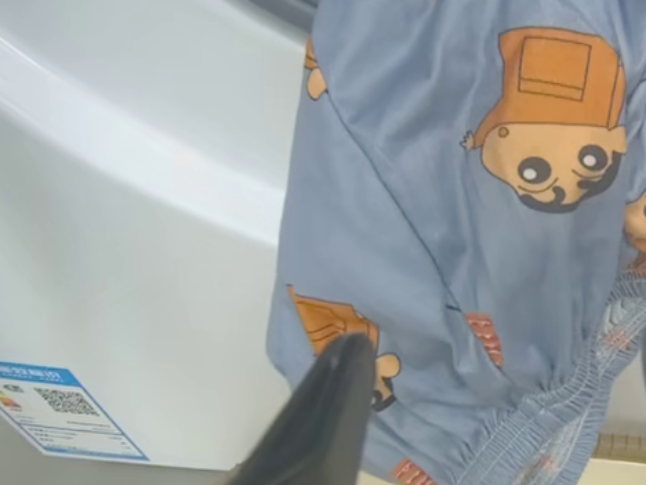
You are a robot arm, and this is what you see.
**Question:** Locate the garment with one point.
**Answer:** (529, 156)

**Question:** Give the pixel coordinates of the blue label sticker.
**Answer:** (46, 408)

